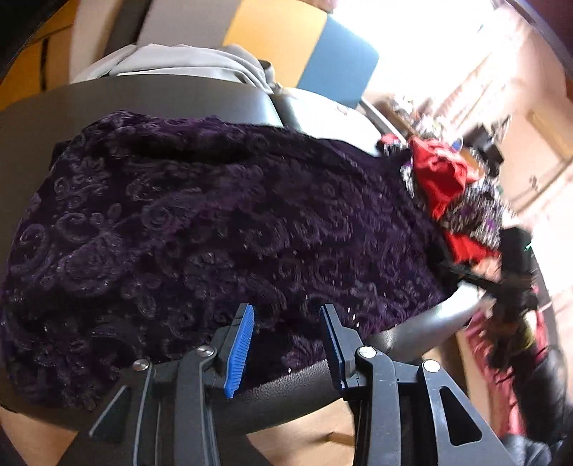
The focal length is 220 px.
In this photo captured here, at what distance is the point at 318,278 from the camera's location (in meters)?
0.178

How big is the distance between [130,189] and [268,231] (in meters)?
0.125

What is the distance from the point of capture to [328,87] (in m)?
0.861

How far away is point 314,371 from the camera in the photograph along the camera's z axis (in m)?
0.146

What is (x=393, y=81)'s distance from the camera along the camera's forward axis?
3.606 ft

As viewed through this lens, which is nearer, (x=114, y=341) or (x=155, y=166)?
(x=114, y=341)

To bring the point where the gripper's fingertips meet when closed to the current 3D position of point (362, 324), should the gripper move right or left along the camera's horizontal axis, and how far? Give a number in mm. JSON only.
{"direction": "right", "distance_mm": 66}

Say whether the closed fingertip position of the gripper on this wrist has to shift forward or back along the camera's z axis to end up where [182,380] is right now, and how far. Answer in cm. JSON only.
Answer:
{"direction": "back", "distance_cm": 7.1}

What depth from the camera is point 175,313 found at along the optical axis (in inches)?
4.80

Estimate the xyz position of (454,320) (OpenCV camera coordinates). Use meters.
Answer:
(0.280, 0.117, 0.271)

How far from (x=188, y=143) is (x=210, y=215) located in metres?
0.084

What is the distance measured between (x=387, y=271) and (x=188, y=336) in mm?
202

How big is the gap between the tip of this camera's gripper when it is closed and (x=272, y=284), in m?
0.031

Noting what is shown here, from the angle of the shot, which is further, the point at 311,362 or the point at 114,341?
the point at 311,362

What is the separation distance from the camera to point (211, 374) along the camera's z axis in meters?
0.069

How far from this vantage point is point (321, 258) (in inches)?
7.39

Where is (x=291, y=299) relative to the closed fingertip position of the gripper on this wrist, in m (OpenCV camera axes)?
(0.005, 0.002, 0.026)

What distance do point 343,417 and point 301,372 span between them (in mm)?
761

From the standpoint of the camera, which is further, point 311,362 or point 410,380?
point 311,362

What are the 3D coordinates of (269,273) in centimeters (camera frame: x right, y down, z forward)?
(-1.2, 1.8, 16.2)

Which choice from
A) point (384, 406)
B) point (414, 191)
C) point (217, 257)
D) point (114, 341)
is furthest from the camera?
point (414, 191)

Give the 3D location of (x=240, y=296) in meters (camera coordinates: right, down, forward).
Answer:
(-0.031, 0.032, 0.145)

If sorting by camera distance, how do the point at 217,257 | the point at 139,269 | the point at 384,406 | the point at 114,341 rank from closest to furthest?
the point at 384,406 → the point at 114,341 → the point at 139,269 → the point at 217,257

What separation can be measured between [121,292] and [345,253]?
0.612ft

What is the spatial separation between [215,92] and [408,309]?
462 mm

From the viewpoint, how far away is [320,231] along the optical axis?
19.9 cm

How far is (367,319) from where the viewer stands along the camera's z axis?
0.584ft
